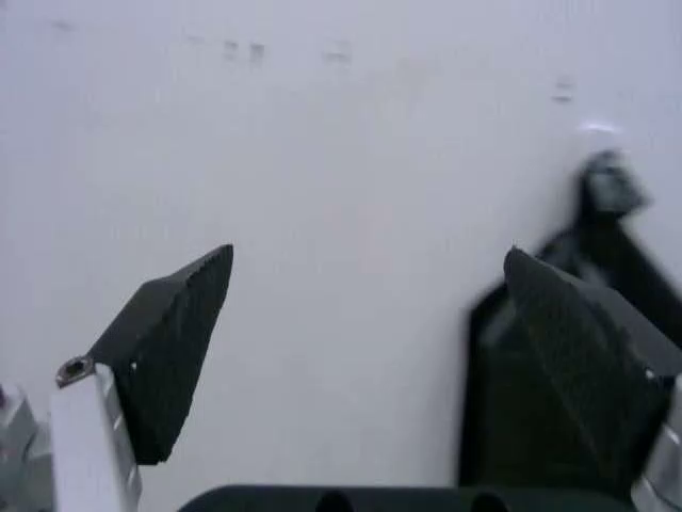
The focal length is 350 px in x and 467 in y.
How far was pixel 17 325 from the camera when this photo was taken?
0.416 metres

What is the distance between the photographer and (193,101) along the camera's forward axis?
1.322 feet

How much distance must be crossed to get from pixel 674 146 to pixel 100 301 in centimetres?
72.9

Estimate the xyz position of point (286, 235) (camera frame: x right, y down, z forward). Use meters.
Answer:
(-0.063, -0.021, 0.421)

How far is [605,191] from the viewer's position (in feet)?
1.294

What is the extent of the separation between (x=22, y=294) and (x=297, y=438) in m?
0.359

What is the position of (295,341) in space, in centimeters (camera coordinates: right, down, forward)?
(-5.3, 7.9, 43.3)

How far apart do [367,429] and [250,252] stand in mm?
225

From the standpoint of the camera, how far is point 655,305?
1.358ft

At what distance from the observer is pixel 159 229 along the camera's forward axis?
41.4cm

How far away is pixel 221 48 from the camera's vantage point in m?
0.399

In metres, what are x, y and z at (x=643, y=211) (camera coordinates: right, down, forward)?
(0.392, -0.044, 0.439)

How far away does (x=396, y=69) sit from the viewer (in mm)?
411

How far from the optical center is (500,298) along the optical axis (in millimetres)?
413

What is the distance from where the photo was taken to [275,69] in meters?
0.405

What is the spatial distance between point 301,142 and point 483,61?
23.2 cm

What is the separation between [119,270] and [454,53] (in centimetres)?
44.9

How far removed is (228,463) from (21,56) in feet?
1.416
